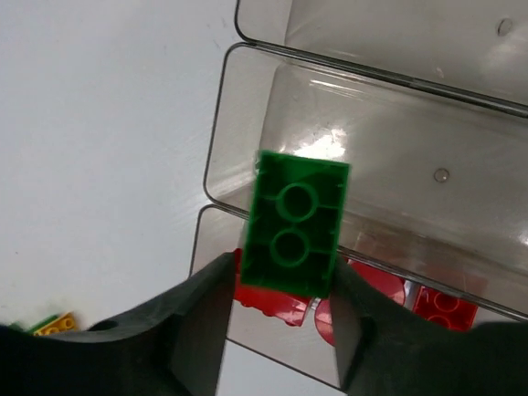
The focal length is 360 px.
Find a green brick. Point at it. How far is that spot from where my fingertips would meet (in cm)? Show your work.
Where the fingertips would meet: at (279, 262), depth ≈ 14.9 cm
Green brick: at (299, 193), depth ≈ 13.7 cm
Forward = object depth − fingertip depth = 13.7 − 14.9 = -1.2 cm
Right of the fingertips ≈ 0.8 cm
Down from the fingertips ≈ -2.8 cm
Total distance = √(forward² + right² + down²) = √((-1.2)² + 0.8² + (-2.8)²) = 3.1 cm
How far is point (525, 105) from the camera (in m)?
0.18
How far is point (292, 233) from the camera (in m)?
0.14
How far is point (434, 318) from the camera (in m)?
0.20
